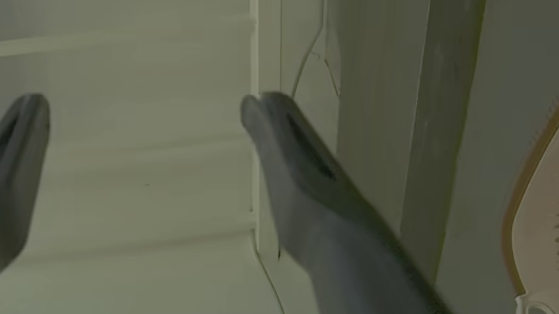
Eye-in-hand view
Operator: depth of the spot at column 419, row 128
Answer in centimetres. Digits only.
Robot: 82.0
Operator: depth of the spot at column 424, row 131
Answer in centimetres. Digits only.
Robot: 81.2
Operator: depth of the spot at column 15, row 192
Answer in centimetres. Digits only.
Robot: 7.7
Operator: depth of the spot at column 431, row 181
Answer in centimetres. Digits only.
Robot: 82.9
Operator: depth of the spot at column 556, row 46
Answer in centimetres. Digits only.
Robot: 57.4
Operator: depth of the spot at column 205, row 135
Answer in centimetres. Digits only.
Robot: 102.5
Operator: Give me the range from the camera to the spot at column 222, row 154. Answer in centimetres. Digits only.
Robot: 103.6
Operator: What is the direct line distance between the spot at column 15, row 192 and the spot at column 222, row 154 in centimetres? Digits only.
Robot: 96.1
